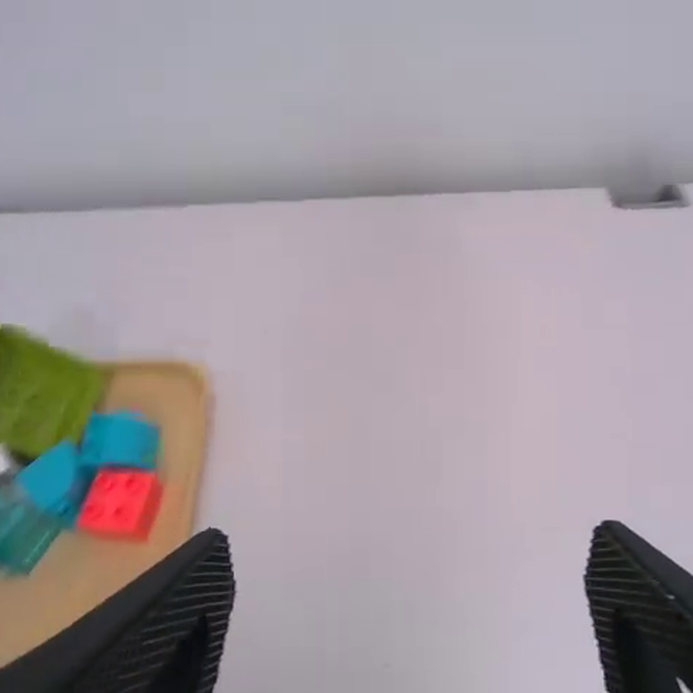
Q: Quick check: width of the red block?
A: 0.037 meters
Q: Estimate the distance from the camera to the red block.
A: 0.293 meters
